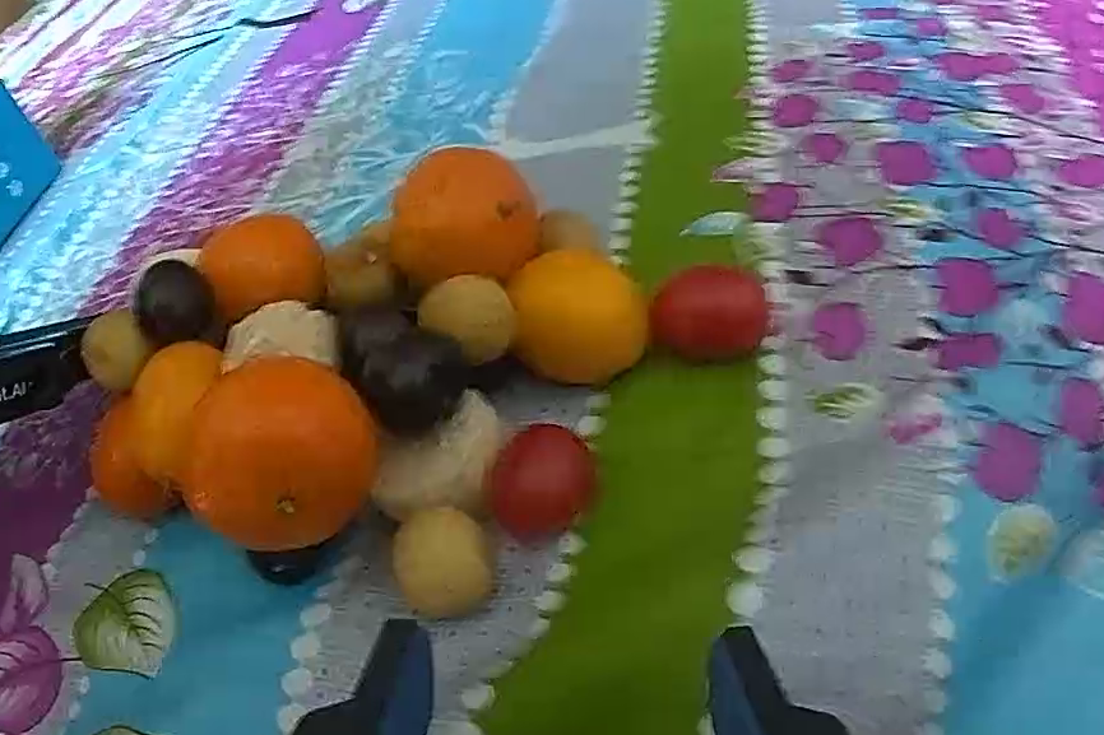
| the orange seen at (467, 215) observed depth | 8 inches. |
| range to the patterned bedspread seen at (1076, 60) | 10 inches. |
